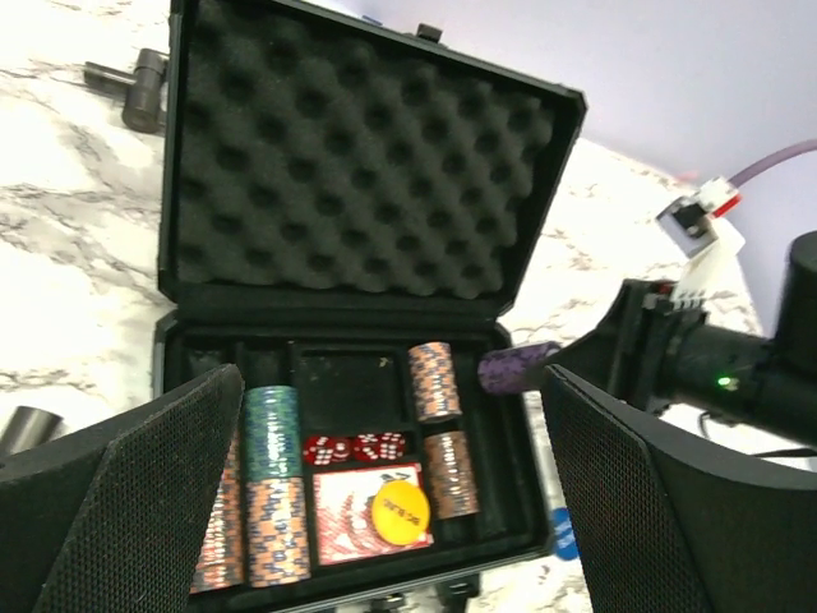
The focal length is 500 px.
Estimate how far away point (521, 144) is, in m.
0.437
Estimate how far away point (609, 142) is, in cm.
83.4
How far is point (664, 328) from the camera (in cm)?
31.7
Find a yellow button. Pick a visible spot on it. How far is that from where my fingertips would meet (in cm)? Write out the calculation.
Where the fingertips would meet: at (390, 376), depth ~ 14.9 cm
Yellow button: at (398, 505), depth ~ 39.0 cm
Forward = object depth - fingertip depth = 39.0 - 14.9 = 24.1 cm
Right of the fingertips ~ -0.4 cm
Down from the fingertips ~ 13.2 cm
Distance = sqrt(forward**2 + right**2 + down**2) = sqrt(24.1**2 + (-0.4)**2 + 13.2**2) = 27.5 cm
